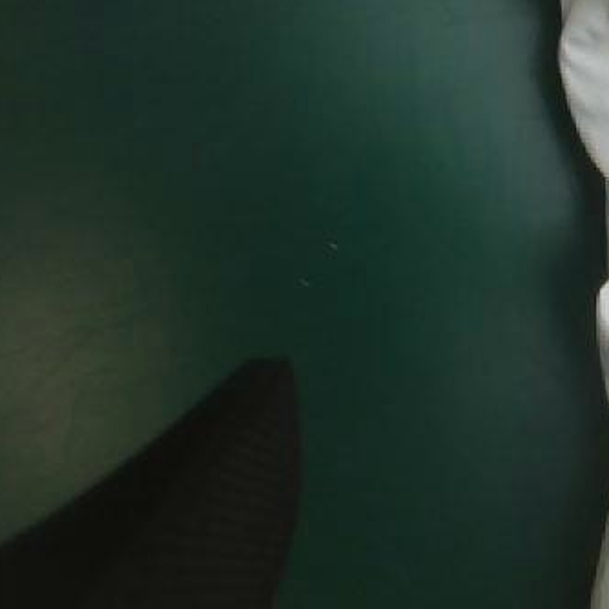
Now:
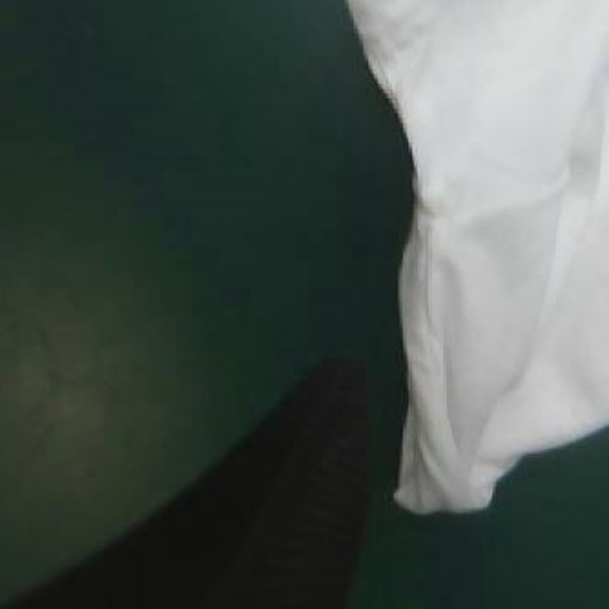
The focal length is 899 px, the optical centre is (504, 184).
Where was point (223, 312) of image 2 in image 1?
[396, 570]
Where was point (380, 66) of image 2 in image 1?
out of view
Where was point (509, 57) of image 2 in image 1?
out of view
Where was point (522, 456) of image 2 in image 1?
out of view
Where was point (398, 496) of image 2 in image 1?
out of view
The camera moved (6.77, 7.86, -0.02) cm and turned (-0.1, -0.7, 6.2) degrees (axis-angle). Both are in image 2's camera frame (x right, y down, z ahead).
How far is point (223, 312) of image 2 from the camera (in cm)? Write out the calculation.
Match in image 1: (396, 570)
Lens distortion: small
With the camera's turn undone = (396, 570) rotated by (0.1, 0.7, -6.2) degrees = (449, 577)
Disparity in y = 577 - 312 = 265 px
Pixels from centre = 577 - 184 = 393 px
Depth = (focal length · move down - pixels from centre · move ahead) / disparity = (899 · 7.86 - 393 · (-0.02)) / 265 = (7066.14 - (-7.86)) / 265 = 7074 / 265 = 26.7 cm
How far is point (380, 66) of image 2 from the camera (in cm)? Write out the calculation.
Match in image 1: out of view, so can't triangulate
Estimated depth ≈ 22.7 cm
